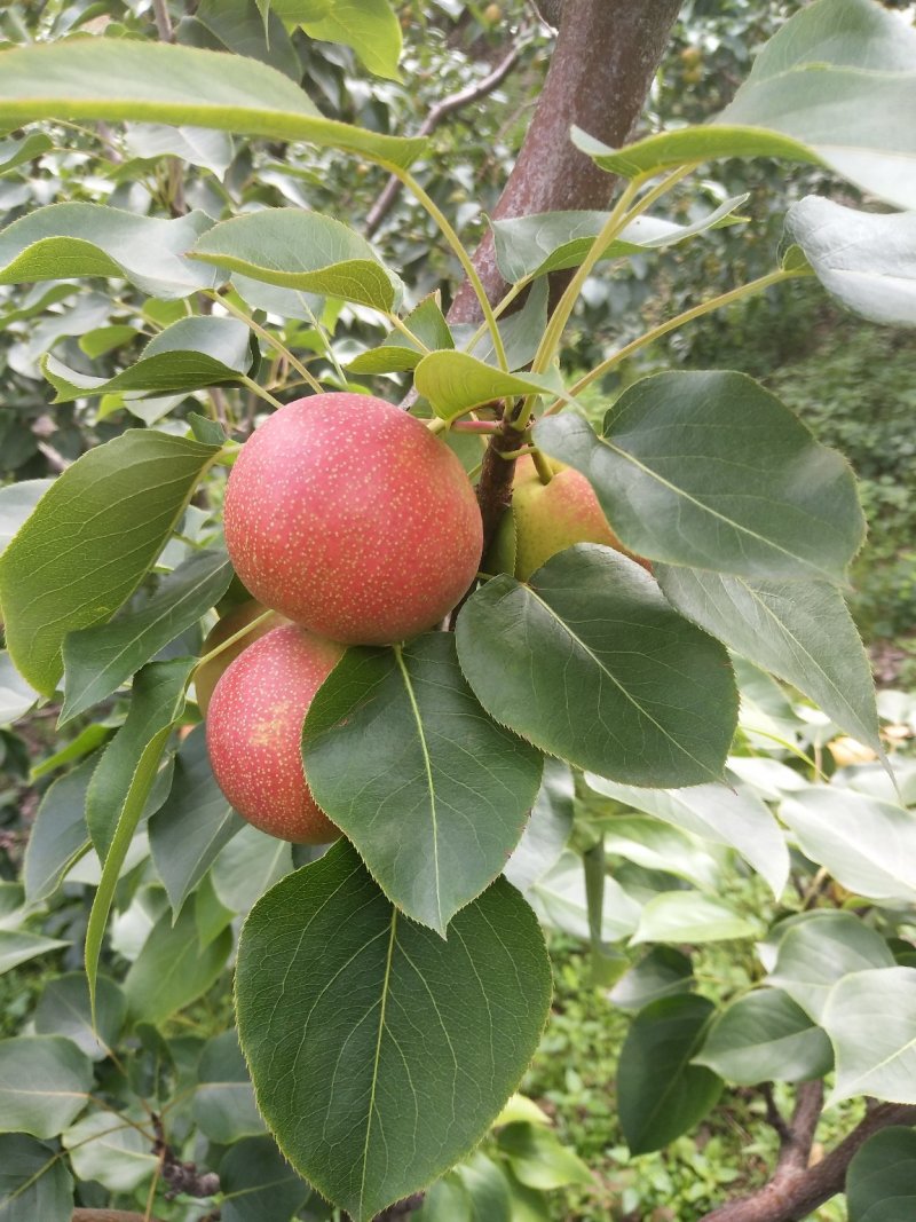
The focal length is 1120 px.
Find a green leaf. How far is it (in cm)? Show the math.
Position in the image: (129, 785)
Opposite edges: (93, 1002), (164, 662)
Size in the image = sqrt((164 - 93)**2 + (1002 - 662)**2) = 347 px
Actual size ~ 10.8 cm
Depth = focal length * actual size / size in the image = 1120 * 10.8 / 347 = 34.9 cm
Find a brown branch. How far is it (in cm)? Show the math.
Position in the image: (434, 124)
Opposite edges: (365, 234), (519, 40)
Size in the image = sqrt((519 - 365)**2 + (234 - 40)**2) = 248 px
Actual size ~ 17.5 cm
Depth = focal length * actual size / size in the image = 1120 * 17.5 / 248 = 79.0 cm
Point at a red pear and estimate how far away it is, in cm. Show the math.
Position in the image: (352, 521)
Opposite edges: (247, 442), (459, 597)
Size in the image = sqrt((459 - 247)**2 + (597 - 442)**2) = 263 px
Actual size ~ 7.0 cm
Depth = focal length * actual size / size in the image = 1120 * 7.0 / 263 = 29.8 cm
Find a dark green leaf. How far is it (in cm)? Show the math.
Position in the image: (716, 478)
Opposite edges: (543, 419), (862, 534)
Size in the image = sqrt((862 - 543)**2 + (534 - 419)**2) = 339 px
Actual size ~ 8.2 cm
Depth = focal length * actual size / size in the image = 1120 * 8.2 / 339 = 27.1 cm
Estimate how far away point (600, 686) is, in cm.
30.1
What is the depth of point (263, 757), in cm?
32.0
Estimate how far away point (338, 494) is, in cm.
29.4
